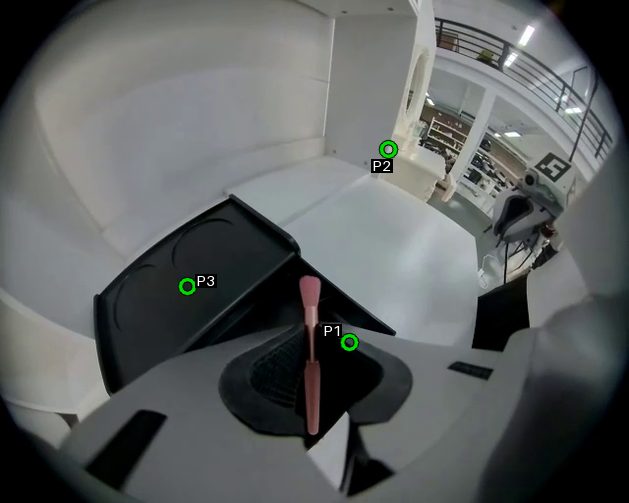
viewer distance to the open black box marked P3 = 115mm
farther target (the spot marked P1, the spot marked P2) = the spot marked P2
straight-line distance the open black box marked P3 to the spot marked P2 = 556mm
